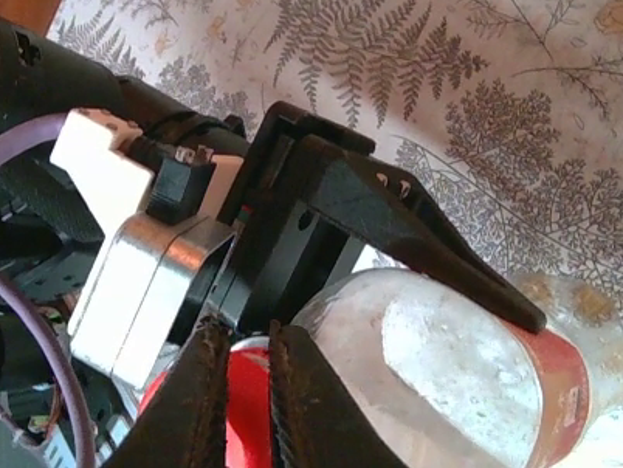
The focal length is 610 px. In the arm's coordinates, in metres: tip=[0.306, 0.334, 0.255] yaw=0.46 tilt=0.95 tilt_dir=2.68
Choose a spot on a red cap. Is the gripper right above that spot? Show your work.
Red cap: at (250, 436)
Spot straight below the gripper: (453, 330)
Error right in the picture ≈ 0.001 m
Error up in the picture ≈ -0.012 m
Picture right, in the arm's axes = (cos(yaw), sin(yaw)) = (cos(0.46), sin(0.46)) = (0.896, 0.444)
Picture up, in the arm's axes = (-sin(yaw), cos(yaw)) = (-0.444, 0.896)
Move = error right · picture right + error up · picture up = 0.001 · (0.896, 0.444) + (-0.012) · (-0.444, 0.896) = (0.006, -0.010) m
Target = tip + move = (0.306, 0.334) + (0.006, -0.010) = (0.312, 0.324) m
Length of the move = √(0.006² + (-0.010)²) = 0.012 m
Lined up (within 0.02 m)? 0.012 < 0.02, so yes
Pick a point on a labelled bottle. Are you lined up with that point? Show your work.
Labelled bottle: at (437, 383)
Spot straight below the gripper: (453, 330)
Error right in the picture ≈ -0.004 m
Error up in the picture ≈ -0.013 m
Picture right, in the arm's axes = (cos(yaw), sin(yaw)) = (cos(0.46), sin(0.46)) = (0.896, 0.444)
Picture up, in the arm's axes = (-sin(yaw), cos(yaw)) = (-0.444, 0.896)
Move = error right · picture right + error up · picture up = -0.004 · (0.896, 0.444) + (-0.013) · (-0.444, 0.896) = (0.002, -0.013) m
Target = tip + move = (0.306, 0.334) + (0.002, -0.013) = (0.308, 0.321) m
Length of the move = √(0.002² + (-0.013)²) = 0.013 m
Lined up (within 0.02 m)? 0.013 < 0.02, so yes
